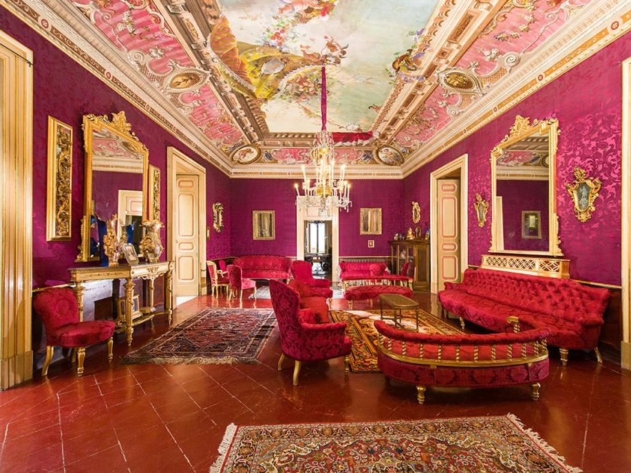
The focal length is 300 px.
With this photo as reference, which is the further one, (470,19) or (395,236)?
(395,236)

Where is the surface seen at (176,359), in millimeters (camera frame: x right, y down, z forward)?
(-1858, 1645, 4040)

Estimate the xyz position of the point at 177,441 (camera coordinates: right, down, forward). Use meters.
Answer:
(-1.09, 1.62, 2.38)

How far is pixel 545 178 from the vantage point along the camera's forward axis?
4.85 metres

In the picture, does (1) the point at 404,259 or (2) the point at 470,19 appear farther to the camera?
(1) the point at 404,259

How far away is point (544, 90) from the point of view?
4.86 metres

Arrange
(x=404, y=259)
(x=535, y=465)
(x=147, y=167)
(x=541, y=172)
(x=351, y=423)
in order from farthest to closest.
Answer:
1. (x=404, y=259)
2. (x=147, y=167)
3. (x=541, y=172)
4. (x=351, y=423)
5. (x=535, y=465)

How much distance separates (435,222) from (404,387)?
6851 millimetres

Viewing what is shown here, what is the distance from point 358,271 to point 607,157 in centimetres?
670

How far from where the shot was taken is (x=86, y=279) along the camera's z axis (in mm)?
4062

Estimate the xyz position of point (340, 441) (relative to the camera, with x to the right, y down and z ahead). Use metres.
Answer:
(0.20, 1.61, 2.35)

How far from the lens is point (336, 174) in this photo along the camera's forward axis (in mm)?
12030

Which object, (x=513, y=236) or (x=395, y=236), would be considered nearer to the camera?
(x=513, y=236)

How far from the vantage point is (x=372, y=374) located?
3.58 metres

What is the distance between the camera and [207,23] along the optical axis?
4751 millimetres

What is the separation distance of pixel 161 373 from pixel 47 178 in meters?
2.80

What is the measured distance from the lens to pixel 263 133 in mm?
10097

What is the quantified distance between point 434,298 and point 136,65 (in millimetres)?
8634

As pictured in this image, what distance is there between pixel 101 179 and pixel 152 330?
272 cm

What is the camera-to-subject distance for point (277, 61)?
19.7ft

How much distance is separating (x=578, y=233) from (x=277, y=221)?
9276 mm

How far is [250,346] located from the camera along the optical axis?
4.53 metres

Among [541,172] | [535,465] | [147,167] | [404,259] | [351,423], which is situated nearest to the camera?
[535,465]
